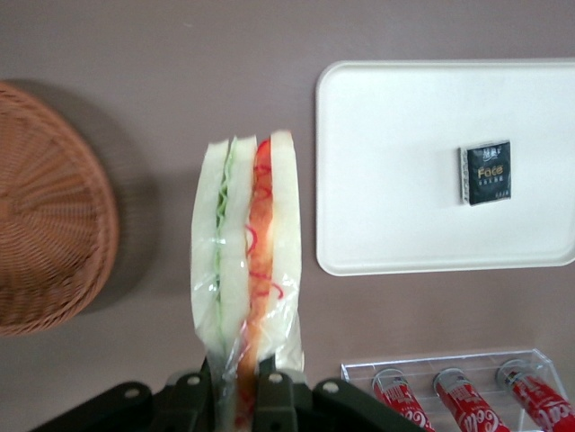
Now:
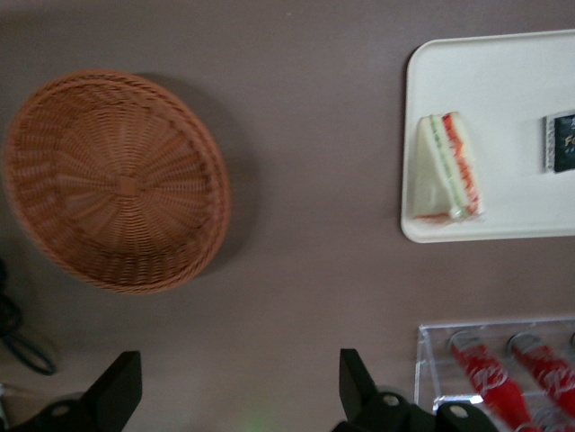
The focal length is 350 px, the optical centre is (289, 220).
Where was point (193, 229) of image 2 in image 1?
[81, 258]
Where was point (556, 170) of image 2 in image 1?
[471, 203]
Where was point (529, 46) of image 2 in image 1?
[440, 75]
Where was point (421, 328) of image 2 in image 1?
[344, 366]
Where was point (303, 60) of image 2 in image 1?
[205, 76]
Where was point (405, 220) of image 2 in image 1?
[321, 252]
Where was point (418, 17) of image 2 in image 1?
[327, 38]
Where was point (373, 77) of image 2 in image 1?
[282, 98]
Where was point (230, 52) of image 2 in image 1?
[122, 63]
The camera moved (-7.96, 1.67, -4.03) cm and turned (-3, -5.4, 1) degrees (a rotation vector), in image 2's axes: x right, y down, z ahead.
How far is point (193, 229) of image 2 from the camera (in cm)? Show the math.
Match in image 1: (81, 258)
Lens distortion: small
With the camera's turn undone = (81, 258) rotated by (3, 5.4, -1) degrees = (125, 241)
Parallax in x = 125 - 193 = -68 px
Pixels from centre = 125 - 289 = -164 px
Depth = (focal length × move right - pixels from centre × move ahead) / parallax = (350 × (-7.96) - (-164) × (-4.03)) / (-68) = (-2786 - 660.92) / (-68) = -3446.92 / (-68) = 50.7 cm
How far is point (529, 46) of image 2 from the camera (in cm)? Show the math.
Match in image 1: (440, 75)
Lens distortion: small
With the camera's turn undone = (440, 75) rotated by (3, 5.4, -1) degrees = (482, 42)
Parallax in x = 482 - 529 = -47 px
Pixels from centre = 482 - 289 = 193 px
Depth = (focal length × move right - pixels from centre × move ahead) / parallax = (350 × (-7.96) - 193 × (-4.03)) / (-47) = (-2786 - (-777.79)) / (-47) = -2008.21 / (-47) = 42.7 cm
